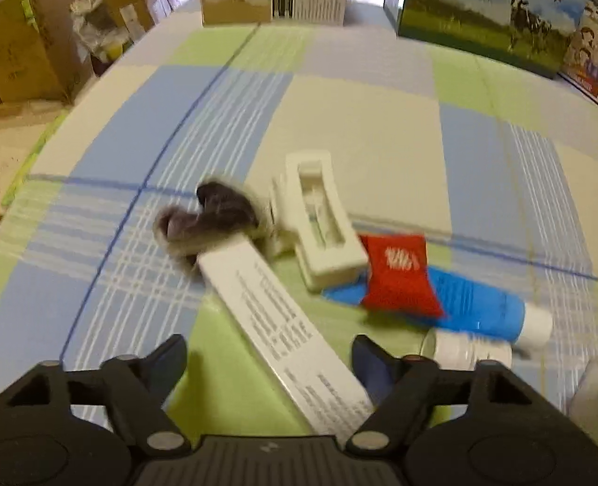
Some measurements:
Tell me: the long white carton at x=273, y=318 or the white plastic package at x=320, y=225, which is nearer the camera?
The long white carton.
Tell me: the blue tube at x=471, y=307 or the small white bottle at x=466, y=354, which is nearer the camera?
The small white bottle.
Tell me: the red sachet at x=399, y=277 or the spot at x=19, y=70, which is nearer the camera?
The red sachet at x=399, y=277.
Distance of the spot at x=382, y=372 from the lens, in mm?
113mm.
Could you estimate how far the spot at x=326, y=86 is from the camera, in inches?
12.2in.
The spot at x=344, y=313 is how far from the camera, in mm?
192mm.
